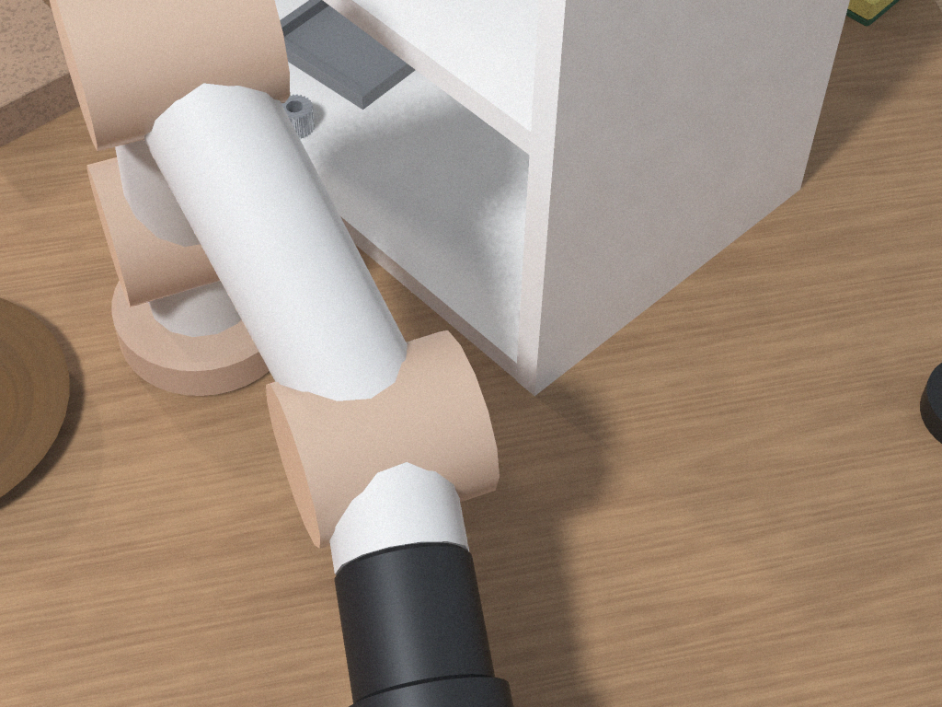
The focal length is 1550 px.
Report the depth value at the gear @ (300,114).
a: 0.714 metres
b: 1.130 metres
b
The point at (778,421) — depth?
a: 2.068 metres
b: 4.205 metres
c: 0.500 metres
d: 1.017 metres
d
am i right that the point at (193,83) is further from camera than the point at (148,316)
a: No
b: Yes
a
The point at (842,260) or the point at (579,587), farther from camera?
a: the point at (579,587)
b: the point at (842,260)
b
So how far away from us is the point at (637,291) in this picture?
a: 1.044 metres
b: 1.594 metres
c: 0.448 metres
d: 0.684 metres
a
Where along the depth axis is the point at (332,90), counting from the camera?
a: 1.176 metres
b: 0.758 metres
a
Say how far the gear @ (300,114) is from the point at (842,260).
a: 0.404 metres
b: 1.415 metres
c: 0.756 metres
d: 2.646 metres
a
